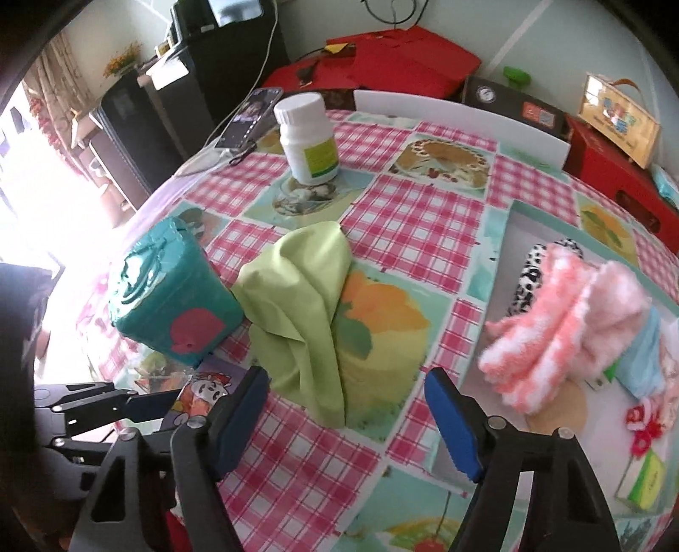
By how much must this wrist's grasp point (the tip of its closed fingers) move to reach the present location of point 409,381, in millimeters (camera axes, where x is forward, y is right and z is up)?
(32, 42, -17)

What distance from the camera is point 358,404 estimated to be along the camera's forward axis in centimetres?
15.9

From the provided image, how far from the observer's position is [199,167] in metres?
0.365

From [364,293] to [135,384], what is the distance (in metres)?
0.236

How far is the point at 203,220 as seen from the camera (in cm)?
28.1

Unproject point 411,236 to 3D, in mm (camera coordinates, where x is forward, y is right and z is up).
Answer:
(221, 60, 56)

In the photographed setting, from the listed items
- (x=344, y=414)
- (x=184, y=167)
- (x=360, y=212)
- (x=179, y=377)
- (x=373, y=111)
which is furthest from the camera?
(x=373, y=111)

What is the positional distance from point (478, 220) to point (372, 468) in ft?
0.757

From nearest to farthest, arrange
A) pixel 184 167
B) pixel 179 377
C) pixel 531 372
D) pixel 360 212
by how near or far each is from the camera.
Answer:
pixel 531 372, pixel 179 377, pixel 360 212, pixel 184 167

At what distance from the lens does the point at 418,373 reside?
16.2 cm

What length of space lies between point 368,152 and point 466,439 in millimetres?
335

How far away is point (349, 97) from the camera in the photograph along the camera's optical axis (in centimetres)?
51.0

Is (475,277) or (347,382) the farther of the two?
(475,277)

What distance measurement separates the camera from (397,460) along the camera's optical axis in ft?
0.453

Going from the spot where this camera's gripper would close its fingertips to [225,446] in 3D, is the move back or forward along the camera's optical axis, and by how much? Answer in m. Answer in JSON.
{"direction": "back", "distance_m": 0.060}

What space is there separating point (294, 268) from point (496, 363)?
0.157 metres

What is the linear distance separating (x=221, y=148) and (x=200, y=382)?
0.405 m

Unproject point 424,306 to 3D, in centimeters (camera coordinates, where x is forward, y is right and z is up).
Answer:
(18.5, 5.9, -0.5)

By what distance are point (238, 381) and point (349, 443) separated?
8.4 cm

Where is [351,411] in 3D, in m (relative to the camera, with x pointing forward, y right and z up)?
(0.158, 0.005, -0.072)

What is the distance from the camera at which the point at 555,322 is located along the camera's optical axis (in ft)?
0.341

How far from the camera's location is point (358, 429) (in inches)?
5.96

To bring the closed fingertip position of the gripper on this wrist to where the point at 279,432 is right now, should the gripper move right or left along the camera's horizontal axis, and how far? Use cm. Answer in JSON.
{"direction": "left", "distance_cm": 4.5}

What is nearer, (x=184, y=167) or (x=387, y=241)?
(x=387, y=241)

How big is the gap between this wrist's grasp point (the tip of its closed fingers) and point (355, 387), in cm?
4.2

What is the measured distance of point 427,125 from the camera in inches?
12.73
